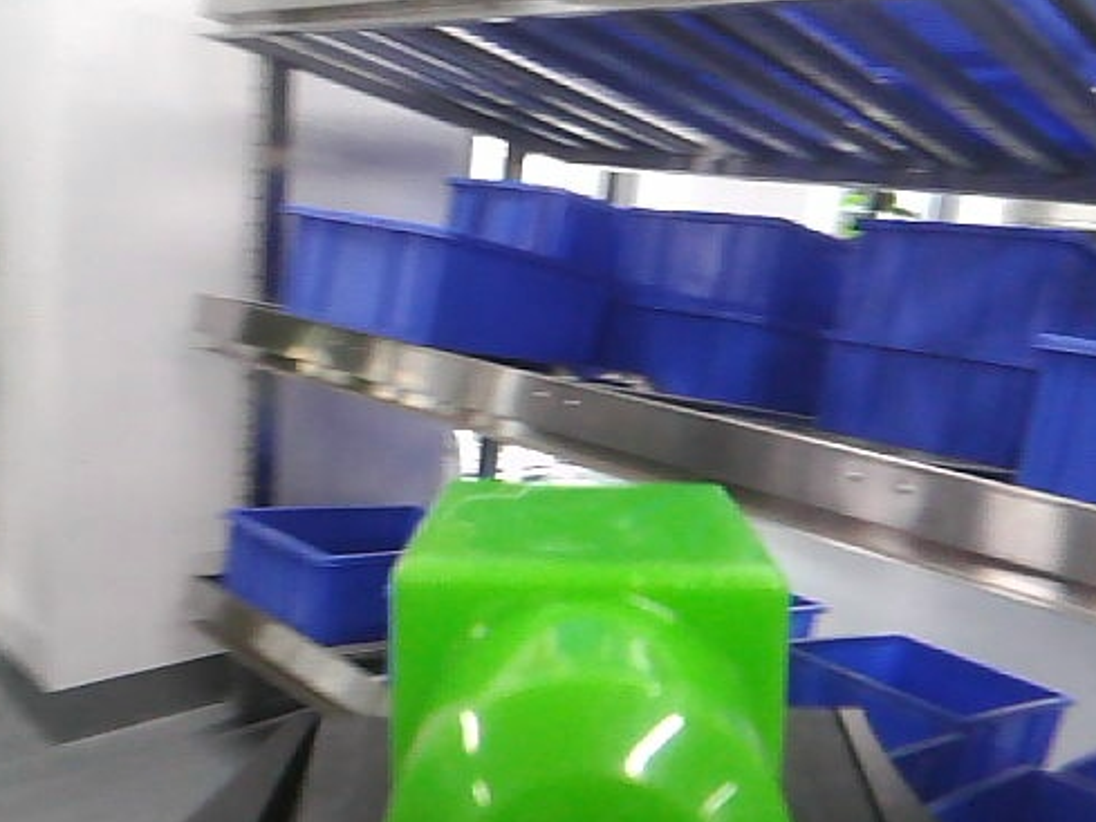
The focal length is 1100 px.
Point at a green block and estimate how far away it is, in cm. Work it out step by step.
Location: (588, 724)
Endpoints: (391, 768), (781, 768)
Span in pixels = 781 - 391 = 390 px
Real span ~ 3.1 cm
Depth = focal length * real span / span in pixels = 1100 * 3.1 / 390 = 8.7 cm
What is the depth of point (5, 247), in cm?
215.6
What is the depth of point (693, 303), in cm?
175.9
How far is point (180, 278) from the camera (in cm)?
216.9
